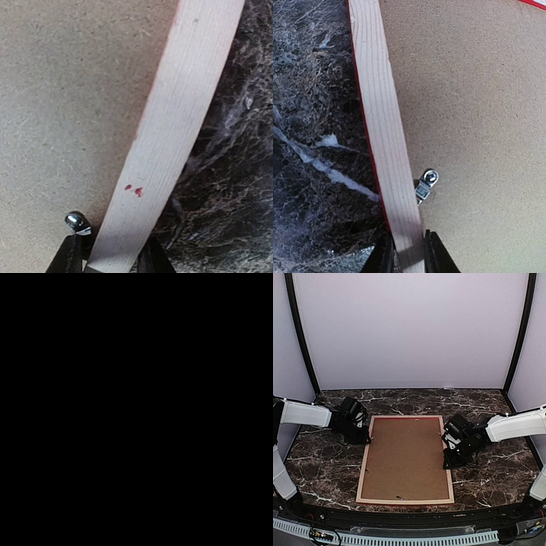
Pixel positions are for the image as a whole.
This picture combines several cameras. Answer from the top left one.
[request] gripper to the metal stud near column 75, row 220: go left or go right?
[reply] To line up with the metal stud near column 75, row 220, the gripper must shift left.
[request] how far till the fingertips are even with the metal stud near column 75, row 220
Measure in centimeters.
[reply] To be level with the metal stud near column 75, row 220, the gripper must still advance 0.6 cm.
